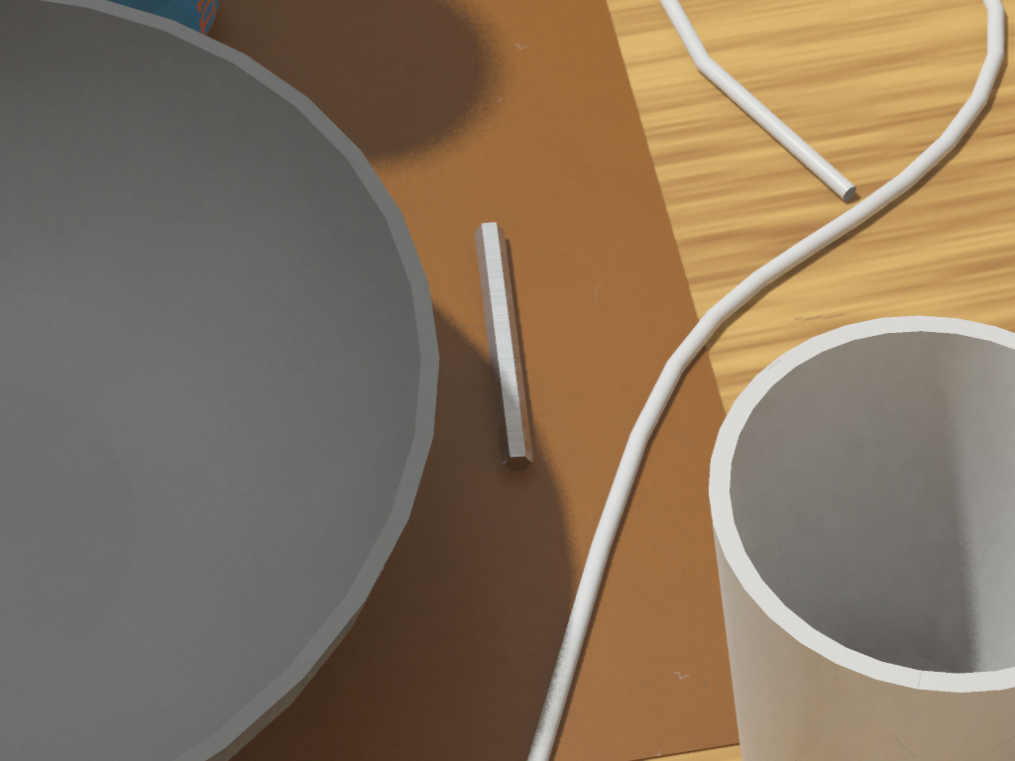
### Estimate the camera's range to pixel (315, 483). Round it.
17 inches.

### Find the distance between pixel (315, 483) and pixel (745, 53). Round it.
approx 6 inches

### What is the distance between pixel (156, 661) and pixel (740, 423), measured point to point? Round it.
About 5 inches apart.

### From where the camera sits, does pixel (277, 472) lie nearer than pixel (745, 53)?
yep

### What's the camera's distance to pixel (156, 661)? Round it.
I'd say 17 inches.

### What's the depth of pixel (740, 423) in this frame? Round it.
About 15 inches.

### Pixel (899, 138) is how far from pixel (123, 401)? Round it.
Somewhere around 6 inches.

